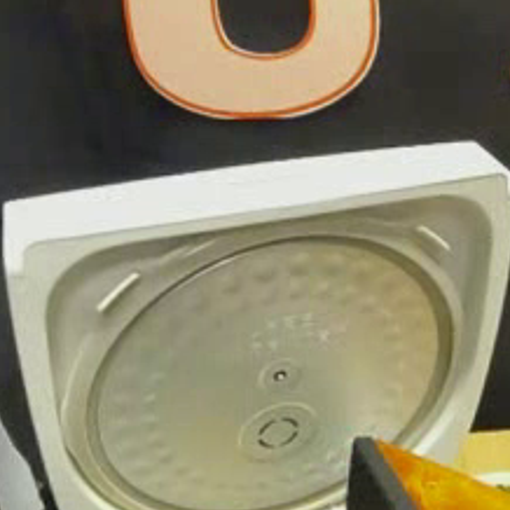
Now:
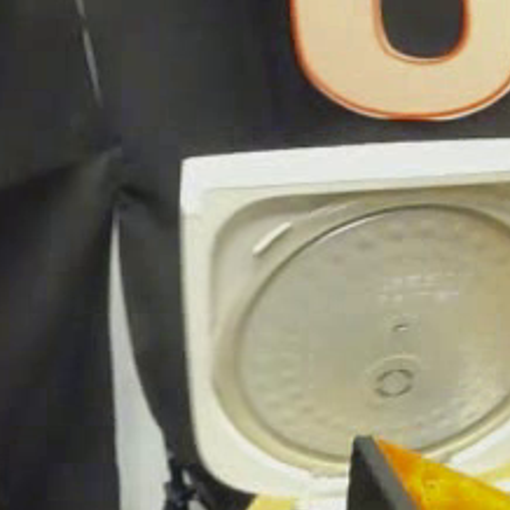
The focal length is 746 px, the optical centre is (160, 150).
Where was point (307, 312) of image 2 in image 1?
[169, 368]
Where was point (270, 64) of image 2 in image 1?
[103, 67]
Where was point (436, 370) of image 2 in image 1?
[325, 414]
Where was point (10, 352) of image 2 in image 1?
out of view
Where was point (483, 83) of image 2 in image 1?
[332, 75]
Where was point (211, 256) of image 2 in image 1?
[48, 318]
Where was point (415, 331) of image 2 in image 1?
[297, 376]
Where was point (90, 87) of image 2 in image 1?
out of view
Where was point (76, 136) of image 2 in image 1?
out of view
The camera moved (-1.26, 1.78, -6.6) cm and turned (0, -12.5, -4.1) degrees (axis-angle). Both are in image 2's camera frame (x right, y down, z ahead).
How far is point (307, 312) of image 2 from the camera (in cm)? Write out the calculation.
In image 1: (169, 368)
Lens distortion: too large to triangulate
Depth ~ 39.8 cm
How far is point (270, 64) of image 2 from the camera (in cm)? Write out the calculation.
In image 1: (103, 67)
Lens distortion: too large to triangulate
Depth ~ 96.9 cm
